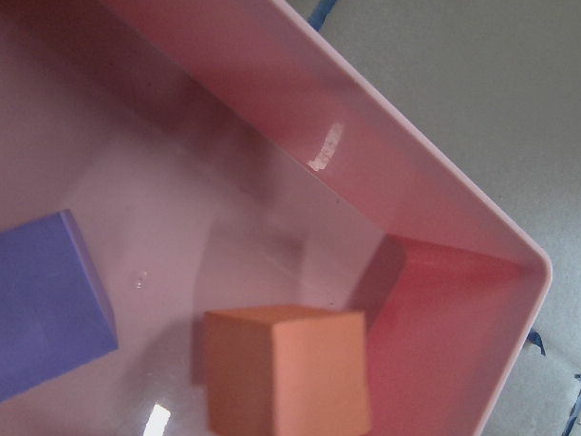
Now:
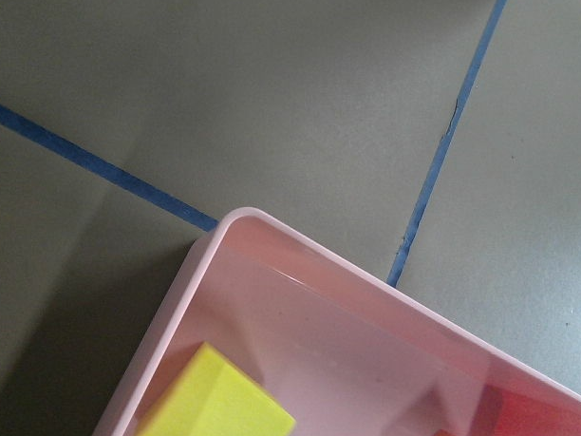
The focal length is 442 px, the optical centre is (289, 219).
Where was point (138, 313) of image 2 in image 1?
out of view
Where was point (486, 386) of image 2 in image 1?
[387, 236]
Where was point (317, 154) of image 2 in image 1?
out of view
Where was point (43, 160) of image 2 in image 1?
out of view
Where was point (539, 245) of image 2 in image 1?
[478, 94]
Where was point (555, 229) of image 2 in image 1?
[500, 82]
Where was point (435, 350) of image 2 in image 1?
[316, 154]
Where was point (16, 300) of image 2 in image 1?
out of view
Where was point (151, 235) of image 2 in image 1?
out of view
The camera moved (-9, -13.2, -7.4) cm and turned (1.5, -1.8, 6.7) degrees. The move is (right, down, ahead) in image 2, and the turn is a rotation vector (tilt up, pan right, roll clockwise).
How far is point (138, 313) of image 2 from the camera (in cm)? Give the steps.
Match in image 1: out of view, so can't triangulate
Depth by eye: about 27.4 cm
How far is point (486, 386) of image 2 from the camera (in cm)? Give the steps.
Match in image 1: (387, 236)
Lens distortion: small
Corrected for the turn = (387, 236) rotated by (-1.5, 1.8, -6.7) degrees = (404, 235)
Shift in y = 235 - 386 = -151 px
Pixels from centre = 235 - 219 = 16 px
Depth = (focal length * move down - pixels from centre * move ahead) / shift = (442 * (-13.2) - 16 * (-7.4)) / (-151) = (-5834.4 - (-118.4)) / (-151) = -5716 / (-151) = 37.9 cm
